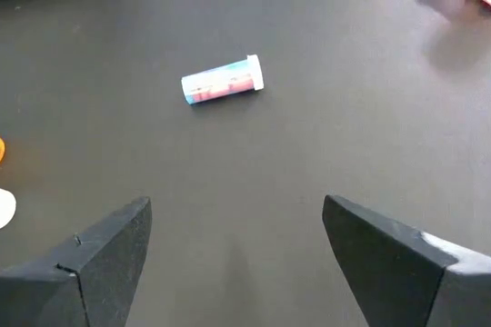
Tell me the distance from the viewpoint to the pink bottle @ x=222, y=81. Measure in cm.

23.3cm from the camera.

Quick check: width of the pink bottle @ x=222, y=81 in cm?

2.4cm, roughly.

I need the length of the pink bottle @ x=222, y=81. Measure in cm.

It's about 6.3cm long.

